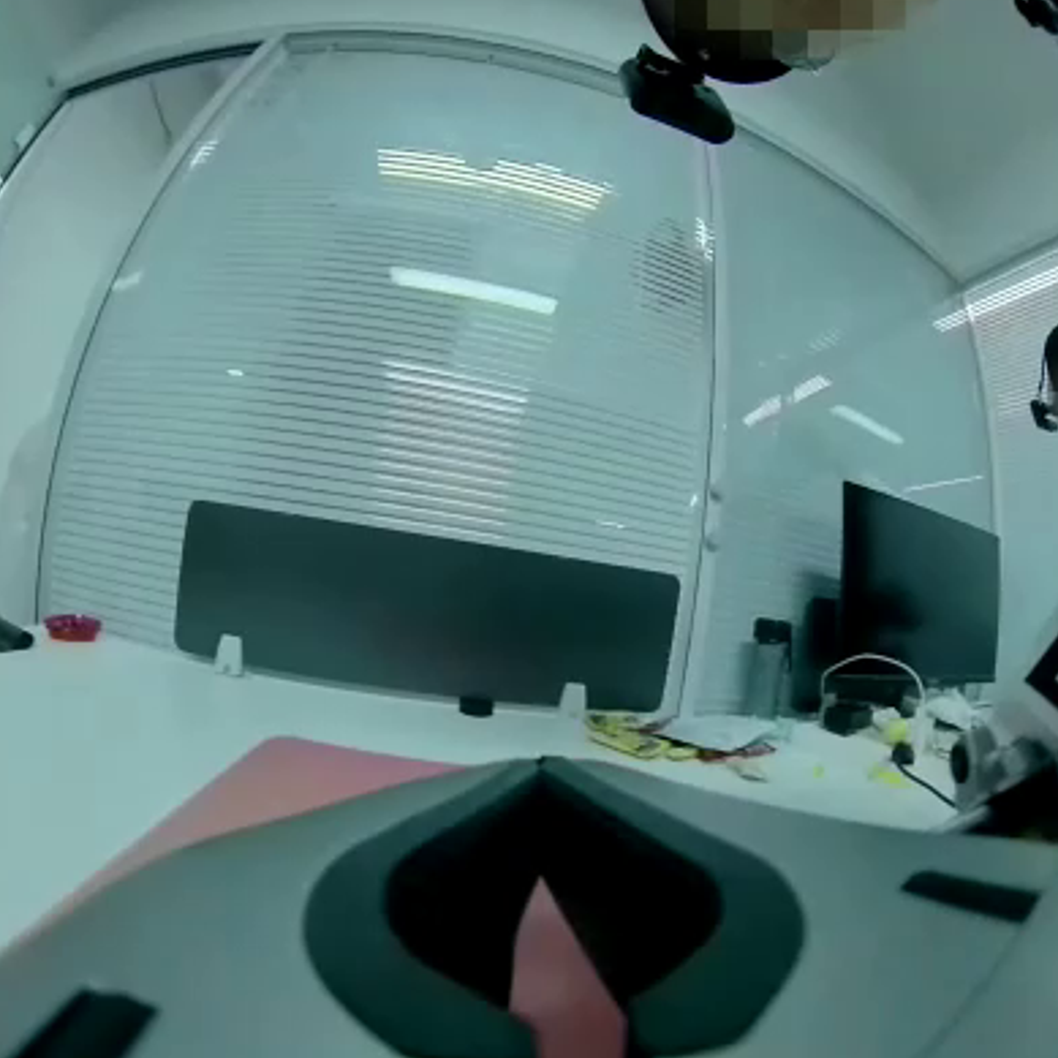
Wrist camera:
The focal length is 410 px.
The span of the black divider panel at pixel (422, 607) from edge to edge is 23.3 cm.
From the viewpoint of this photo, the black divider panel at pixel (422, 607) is 58.9 cm away.
